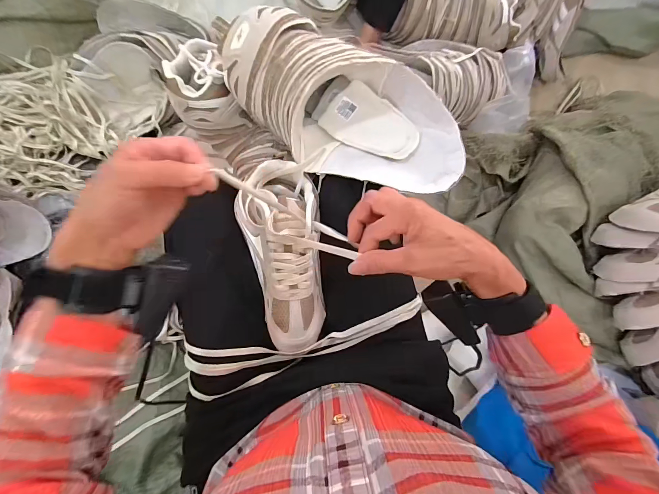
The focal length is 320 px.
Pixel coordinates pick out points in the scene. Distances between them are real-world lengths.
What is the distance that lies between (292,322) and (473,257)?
0.236 metres

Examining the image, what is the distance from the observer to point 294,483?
191 mm

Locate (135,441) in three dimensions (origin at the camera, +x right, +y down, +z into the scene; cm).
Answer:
(-35.6, 35.8, 57.9)

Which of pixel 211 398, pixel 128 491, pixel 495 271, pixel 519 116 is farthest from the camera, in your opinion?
pixel 519 116

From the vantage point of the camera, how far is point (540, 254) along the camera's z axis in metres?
0.624

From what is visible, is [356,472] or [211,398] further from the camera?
[211,398]

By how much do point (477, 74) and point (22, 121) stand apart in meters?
0.990

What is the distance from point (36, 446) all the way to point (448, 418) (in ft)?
1.345

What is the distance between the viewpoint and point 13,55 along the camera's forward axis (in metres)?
0.696

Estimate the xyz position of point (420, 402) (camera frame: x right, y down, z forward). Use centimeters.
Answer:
(12.5, 21.4, 43.3)

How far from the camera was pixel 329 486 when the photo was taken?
0.189 meters

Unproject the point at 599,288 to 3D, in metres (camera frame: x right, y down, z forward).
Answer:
(0.511, 0.078, 0.598)

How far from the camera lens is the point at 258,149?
558mm

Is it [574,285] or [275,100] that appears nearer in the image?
[275,100]

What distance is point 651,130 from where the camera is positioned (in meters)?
0.685

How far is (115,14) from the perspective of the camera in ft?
2.194

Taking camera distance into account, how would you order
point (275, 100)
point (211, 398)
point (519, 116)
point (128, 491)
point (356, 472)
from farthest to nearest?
point (519, 116) > point (128, 491) > point (275, 100) > point (211, 398) > point (356, 472)

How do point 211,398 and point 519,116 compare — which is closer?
point 211,398

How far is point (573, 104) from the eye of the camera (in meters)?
0.863

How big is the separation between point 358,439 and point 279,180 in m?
0.339

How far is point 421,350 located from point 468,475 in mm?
281

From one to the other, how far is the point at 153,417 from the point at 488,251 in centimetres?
65.4

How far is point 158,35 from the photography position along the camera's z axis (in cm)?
63.3
